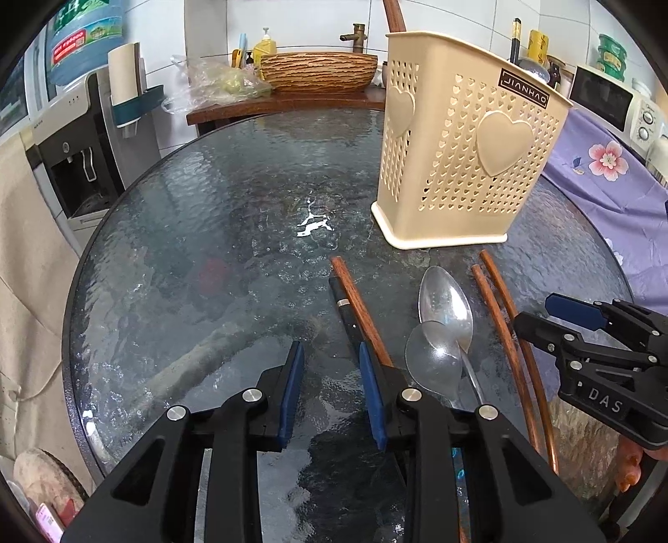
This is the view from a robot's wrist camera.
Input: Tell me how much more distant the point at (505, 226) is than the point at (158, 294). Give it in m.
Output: 0.04
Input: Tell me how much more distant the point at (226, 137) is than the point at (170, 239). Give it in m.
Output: 0.17
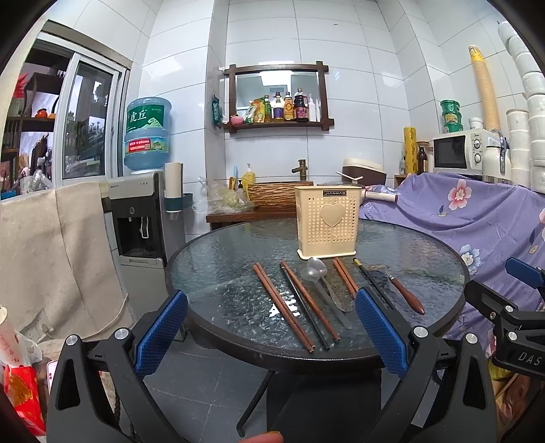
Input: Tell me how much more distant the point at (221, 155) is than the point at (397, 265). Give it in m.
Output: 0.96
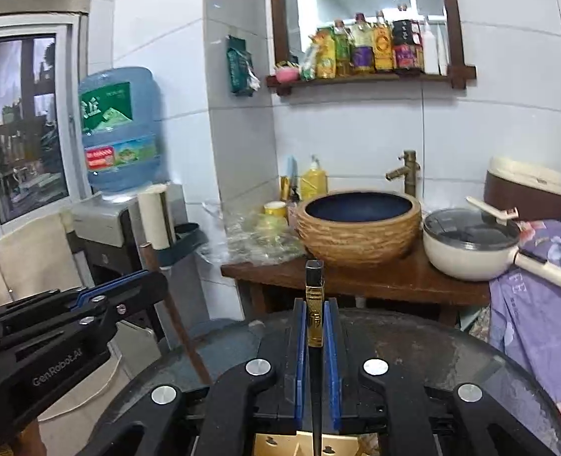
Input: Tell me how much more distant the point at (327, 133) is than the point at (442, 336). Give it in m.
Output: 0.60
